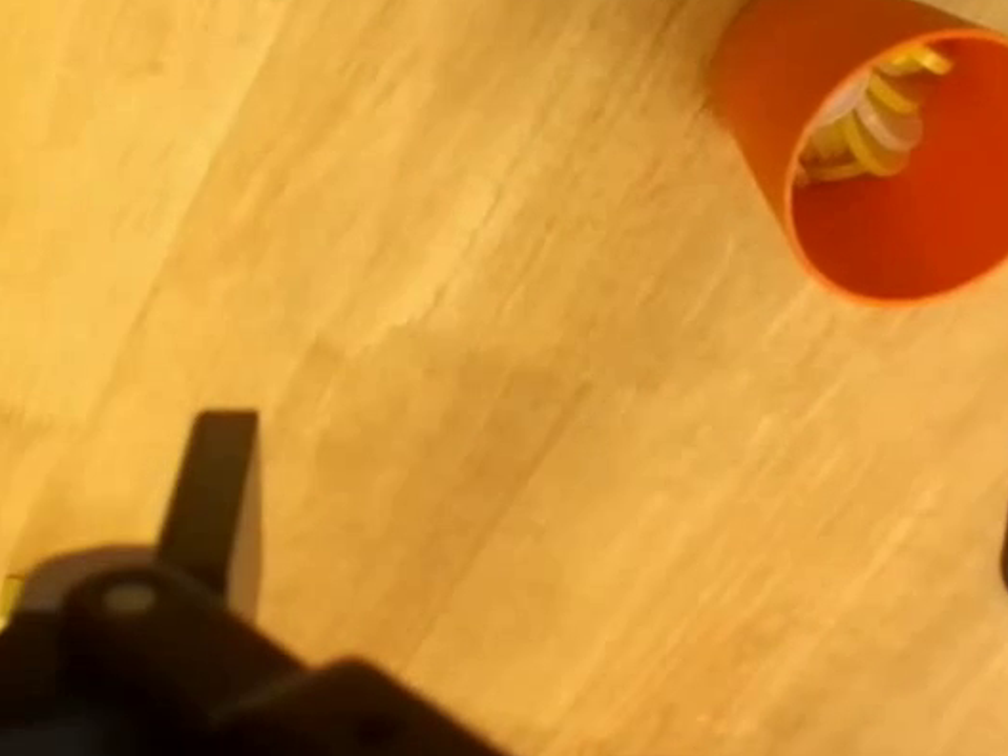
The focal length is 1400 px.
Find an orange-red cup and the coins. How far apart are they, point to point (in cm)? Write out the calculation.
Orange-red cup: pixel (991, 157), depth: about 38.2 cm
Coins: pixel (875, 130), depth: about 39.9 cm
Gap across the image: about 2.7 cm
Depth gap = 39.9 - 38.2 = 1.7 cm
Distance = sqrt(gap across the image^2 + depth gap^2) = sqrt(2.7^2 + 1.7^2) = 3.2 cm
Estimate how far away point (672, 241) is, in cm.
45.5
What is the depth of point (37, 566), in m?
0.487
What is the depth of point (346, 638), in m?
0.525
